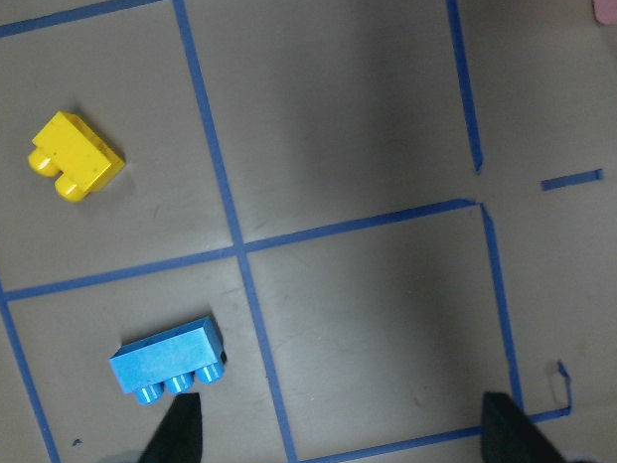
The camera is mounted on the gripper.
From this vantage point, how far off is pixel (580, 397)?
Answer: ~47.2 cm.
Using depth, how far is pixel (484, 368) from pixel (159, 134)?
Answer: ~39.1 cm.
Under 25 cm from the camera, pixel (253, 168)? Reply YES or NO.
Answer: NO.
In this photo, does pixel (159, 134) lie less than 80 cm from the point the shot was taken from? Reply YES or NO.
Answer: YES.
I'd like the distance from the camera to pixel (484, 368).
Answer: ~46.5 cm.
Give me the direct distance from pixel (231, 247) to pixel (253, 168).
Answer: ~7.9 cm.
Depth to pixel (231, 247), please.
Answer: ~44.4 cm.
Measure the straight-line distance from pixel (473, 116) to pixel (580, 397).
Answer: ~30.9 cm.
